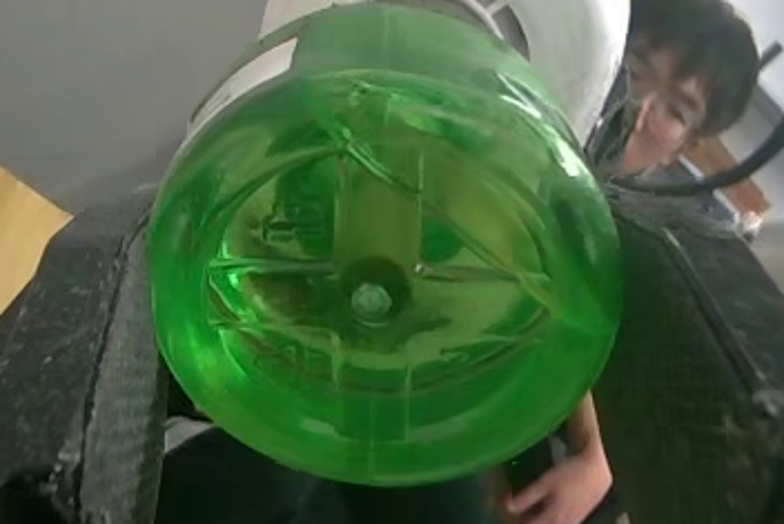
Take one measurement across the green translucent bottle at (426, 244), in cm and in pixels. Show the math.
True size: about 4.3 cm
Edge pixels: (152, 244), (615, 244)
Size in pixels = 615 - 152 = 463 px
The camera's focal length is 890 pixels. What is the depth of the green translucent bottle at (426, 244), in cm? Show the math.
Distance from the camera = focal length * true size / size in pixels = 890 * 4.3 / 463 = 8.3 cm
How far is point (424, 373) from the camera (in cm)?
8.8
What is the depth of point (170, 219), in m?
0.084
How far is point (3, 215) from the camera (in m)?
0.595
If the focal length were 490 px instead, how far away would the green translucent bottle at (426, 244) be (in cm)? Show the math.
Distance from the camera = focal length * true size / size in pixels = 490 * 4.3 / 463 = 4.6 cm
